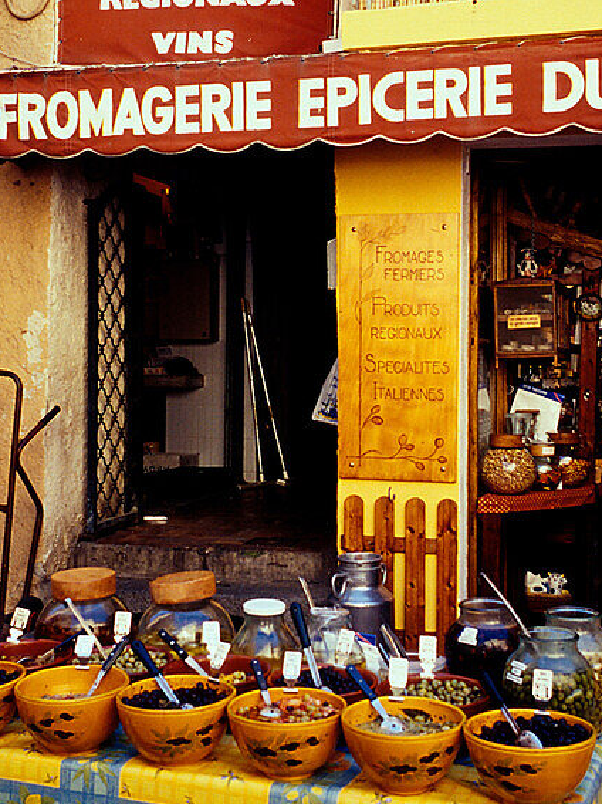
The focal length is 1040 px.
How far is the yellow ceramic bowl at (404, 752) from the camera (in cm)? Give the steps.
Edge pixels: (343, 736), (462, 736)
Real span ≈ 29.4 cm
Apparent span = 462 - 343 = 119 px
Depth = focal length * real span / apparent span = 1040 * 29.4 / 119 = 256.9 cm
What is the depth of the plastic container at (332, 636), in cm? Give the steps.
Edge pixels: (336, 606), (336, 666)
Real span ≈ 18.8 cm
Apparent span = 666 - 606 = 60 px
Depth = focal length * real span / apparent span = 1040 * 18.8 / 60 = 325.9 cm
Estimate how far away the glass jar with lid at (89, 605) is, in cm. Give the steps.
Edge pixels: (42, 610), (125, 609)
Real span ≈ 28.8 cm
Apparent span = sqrt((125 - 42)^2 + (610 - 609)^2) = 83 px
Depth = focal length * real span / apparent span = 1040 * 28.8 / 83 = 360.9 cm
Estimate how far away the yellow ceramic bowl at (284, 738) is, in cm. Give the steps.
Edge pixels: (227, 706), (345, 706)
Real span ≈ 30.4 cm
Apparent span = 345 - 227 = 118 px
Depth = focal length * real span / apparent span = 1040 * 30.4 / 118 = 267.9 cm
